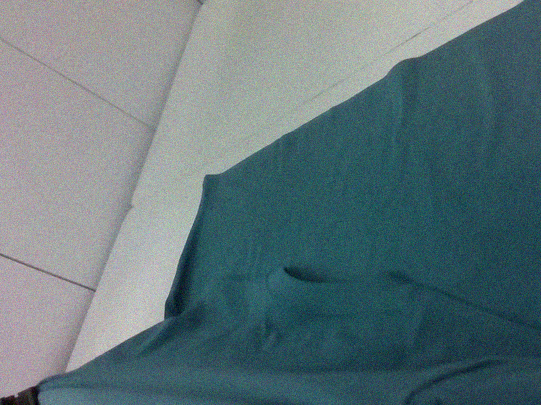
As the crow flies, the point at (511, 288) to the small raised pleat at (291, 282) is 21 cm.
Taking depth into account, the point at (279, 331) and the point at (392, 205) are 15 cm apart.
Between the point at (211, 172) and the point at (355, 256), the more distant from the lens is the point at (211, 172).
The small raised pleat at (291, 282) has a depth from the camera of 48 cm.
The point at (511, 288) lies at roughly 32 cm from the camera.
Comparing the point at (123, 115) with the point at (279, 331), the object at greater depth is the point at (123, 115).
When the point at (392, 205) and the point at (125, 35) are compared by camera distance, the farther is the point at (125, 35).
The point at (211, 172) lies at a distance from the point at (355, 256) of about 41 cm.
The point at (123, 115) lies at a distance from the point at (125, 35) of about 20 cm.
